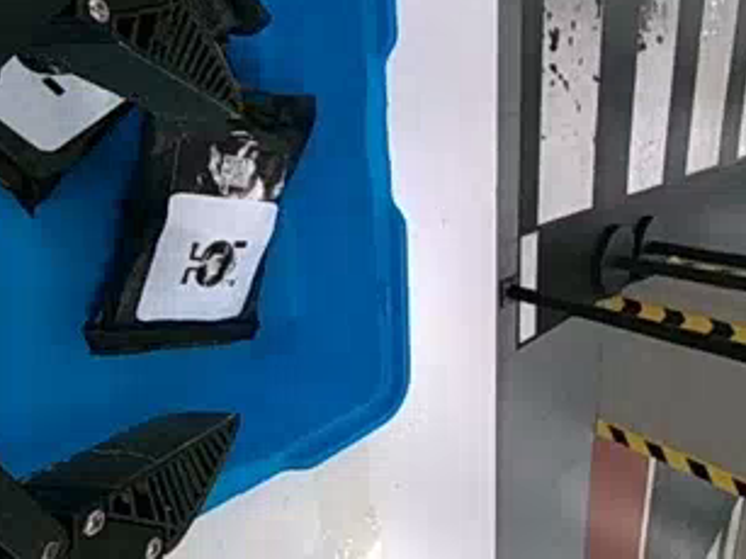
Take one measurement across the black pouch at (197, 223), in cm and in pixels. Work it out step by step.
Actual span ≈ 6.3 cm
Edges: (129, 205), (265, 242)
Span in pixels = √((265 − 129)² + (242 − 205)²) = 141 px
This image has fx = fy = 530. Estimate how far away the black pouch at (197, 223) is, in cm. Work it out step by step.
Distance = focal length × actual span / span in pixels = 530 × 6.3 / 141 = 23.7 cm
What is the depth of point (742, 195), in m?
3.836
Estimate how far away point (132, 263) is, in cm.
22.6
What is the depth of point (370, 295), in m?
0.294
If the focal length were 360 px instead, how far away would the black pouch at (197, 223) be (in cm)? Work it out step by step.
Distance = focal length × actual span / span in pixels = 360 × 6.3 / 141 = 16.1 cm
